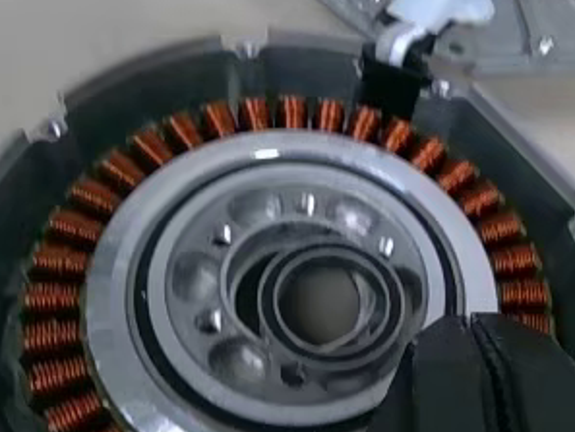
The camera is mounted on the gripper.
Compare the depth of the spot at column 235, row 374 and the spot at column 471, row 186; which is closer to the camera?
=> The spot at column 235, row 374, by the look of it.
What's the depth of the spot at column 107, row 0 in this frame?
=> I'd say 17.5 centimeters.
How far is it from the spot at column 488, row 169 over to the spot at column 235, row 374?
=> Approximately 5.7 centimeters.
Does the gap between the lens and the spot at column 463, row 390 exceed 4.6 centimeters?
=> Yes.
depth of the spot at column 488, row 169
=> I'd estimate 12.9 centimeters.
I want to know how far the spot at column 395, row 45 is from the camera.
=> The depth is 13.2 centimeters.
